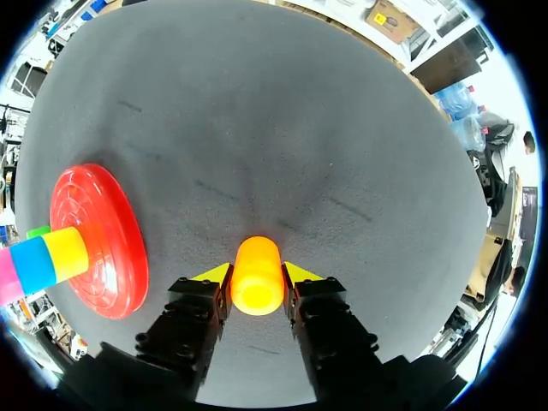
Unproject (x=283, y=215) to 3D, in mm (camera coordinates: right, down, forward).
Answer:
(14, 11, 128)

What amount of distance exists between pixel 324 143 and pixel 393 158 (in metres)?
0.07

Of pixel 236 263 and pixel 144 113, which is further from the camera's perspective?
pixel 144 113

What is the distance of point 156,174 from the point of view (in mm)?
125

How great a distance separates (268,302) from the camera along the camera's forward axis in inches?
2.89

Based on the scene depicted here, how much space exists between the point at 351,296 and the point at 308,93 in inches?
6.98

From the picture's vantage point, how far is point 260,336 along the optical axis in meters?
0.14

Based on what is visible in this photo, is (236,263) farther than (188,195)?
No

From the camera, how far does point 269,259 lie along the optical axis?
0.09 meters

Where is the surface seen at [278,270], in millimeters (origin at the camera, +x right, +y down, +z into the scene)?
(8, 37, 89)

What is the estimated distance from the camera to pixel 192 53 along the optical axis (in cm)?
11.8

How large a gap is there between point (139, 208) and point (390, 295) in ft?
0.83

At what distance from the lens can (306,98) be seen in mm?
123

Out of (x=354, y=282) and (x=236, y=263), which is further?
(x=354, y=282)

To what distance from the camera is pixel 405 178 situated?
0.13m

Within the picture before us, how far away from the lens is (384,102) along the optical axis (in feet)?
0.40

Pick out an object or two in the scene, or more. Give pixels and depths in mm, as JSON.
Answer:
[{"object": "small orange plastic cylinder", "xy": [258, 287], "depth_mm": 74}]

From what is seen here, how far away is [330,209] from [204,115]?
0.12 meters
